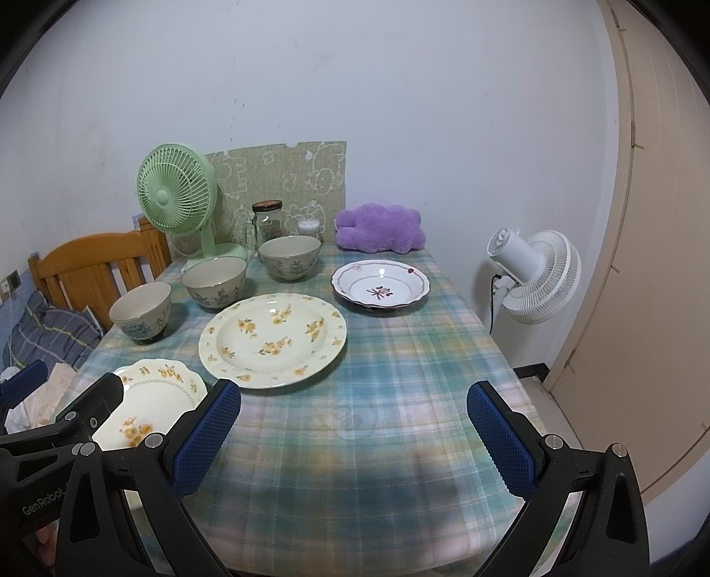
Q: If I'm looking through this camera, how far away is the round cream floral plate located at [272, 340]?
A: 0.386 meters.
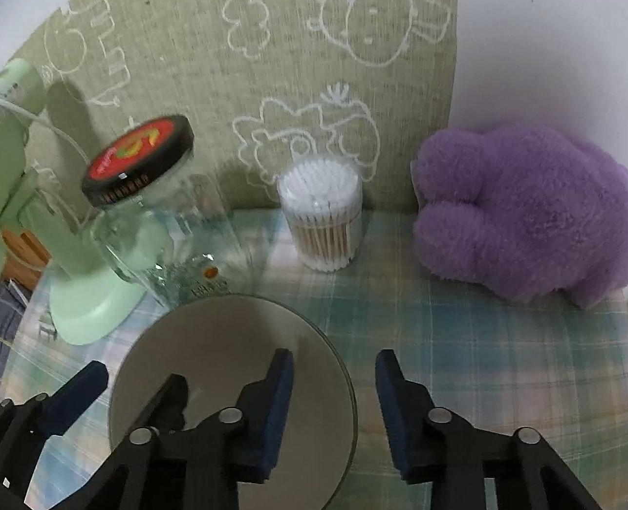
Q: If I'm looking through this camera, how far away is the bowl located at [208, 339]?
A: 0.152 meters.
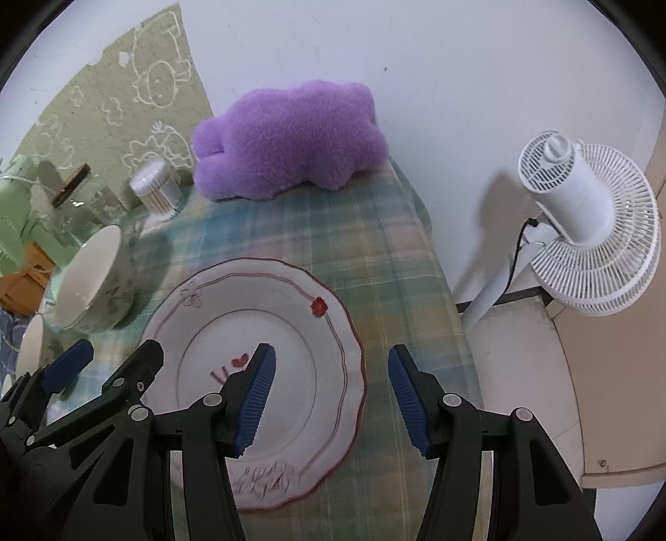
Q: If I'm looking through this camera, how far away is the white scalloped plate located at [258, 304]?
A: 0.191 meters.
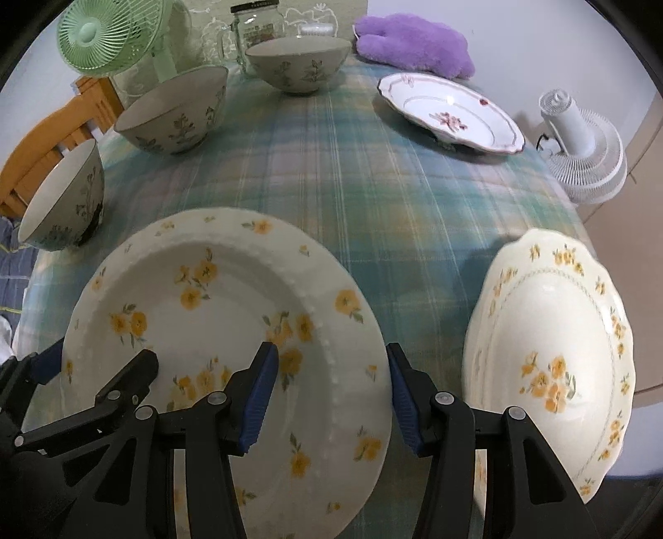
Q: If I'm looking through this camera, how far away is the yellow-flowered plate located at [232, 331]?
A: 0.132 meters.
